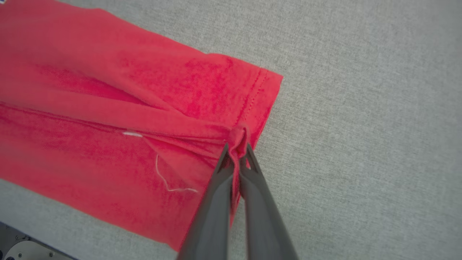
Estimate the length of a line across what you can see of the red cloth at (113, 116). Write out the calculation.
True size ≈ 13.6 cm
Endpoints: (79, 209), (145, 30)
Size in pixels = √((145 − 79)² + (209 − 30)²) = 191 px
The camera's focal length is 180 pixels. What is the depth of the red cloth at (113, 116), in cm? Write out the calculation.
Depth = focal length × true size / size in pixels = 180 × 13.6 / 191 = 12.8 cm
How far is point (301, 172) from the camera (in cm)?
12.5
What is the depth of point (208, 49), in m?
0.13
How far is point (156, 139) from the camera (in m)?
0.12
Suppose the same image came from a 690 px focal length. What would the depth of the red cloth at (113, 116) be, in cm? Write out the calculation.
Depth = focal length × true size / size in pixels = 690 × 13.6 / 191 = 49.1 cm
